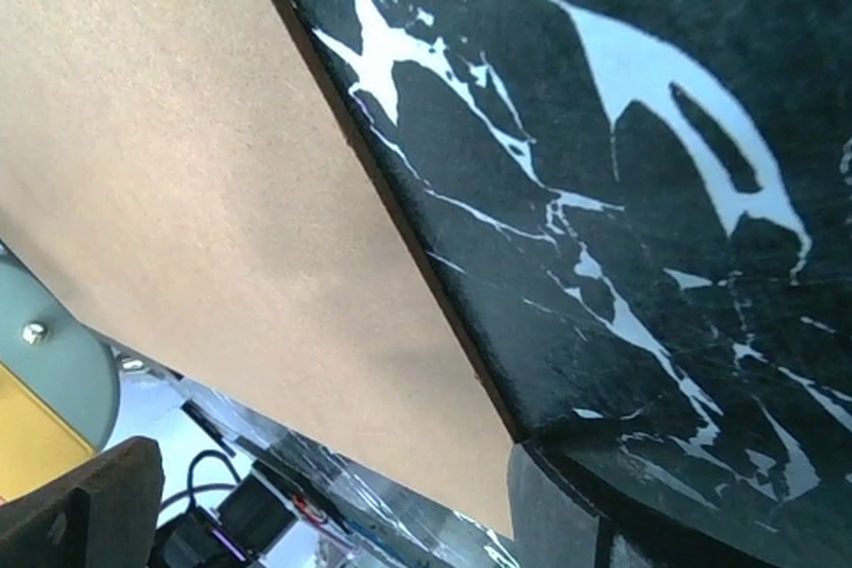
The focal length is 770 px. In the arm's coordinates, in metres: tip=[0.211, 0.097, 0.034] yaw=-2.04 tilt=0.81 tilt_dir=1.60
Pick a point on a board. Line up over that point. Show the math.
Board: at (136, 161)
Going straight down, the gripper lands at: (411, 365)
Gap right in the picture ≈ -0.080 m
Gap up in the picture ≈ -0.005 m (measured in the arm's xy plane; from this camera angle, the point appears above the landing spot)
Picture right, in the arm's axes = (cos(yaw), sin(yaw)) = (cos(-2.04), sin(-2.04)) = (-0.452, -0.892)
Picture up, in the arm's axes = (-sin(yaw), cos(yaw)) = (0.892, -0.452)
Move = gap right * picture right + gap up * picture up = -0.080 * (-0.452, -0.892) + (-0.005) * (0.892, -0.452) = (0.032, 0.074) m
New position = tip + move = (0.211, 0.097) + (0.032, 0.074) = (0.243, 0.171) m
Length of the move = sqrt(0.032^2 + 0.074^2) = 0.081 m
Already lined up (within 0.02 m)? 0.081 >= 0.02, so no
